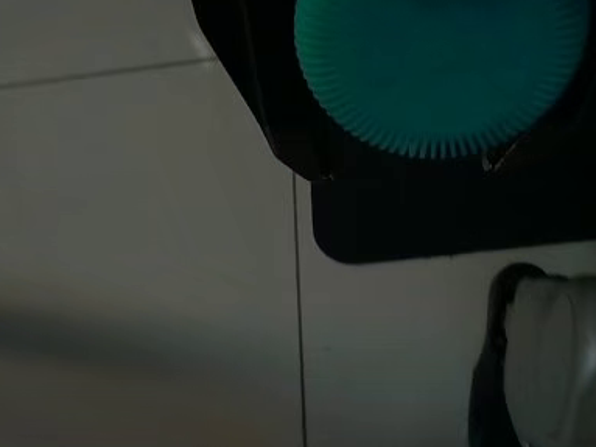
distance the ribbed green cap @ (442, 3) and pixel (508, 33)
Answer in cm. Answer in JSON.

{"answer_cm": 0.8}

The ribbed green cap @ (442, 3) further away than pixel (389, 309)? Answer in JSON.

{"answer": false}

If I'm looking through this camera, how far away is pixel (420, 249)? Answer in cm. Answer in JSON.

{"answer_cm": 62.0}

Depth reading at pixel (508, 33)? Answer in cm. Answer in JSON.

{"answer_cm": 6.8}

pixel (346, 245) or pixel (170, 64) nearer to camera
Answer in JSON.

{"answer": "pixel (346, 245)"}

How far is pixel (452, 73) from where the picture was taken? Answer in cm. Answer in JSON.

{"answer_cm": 7.1}

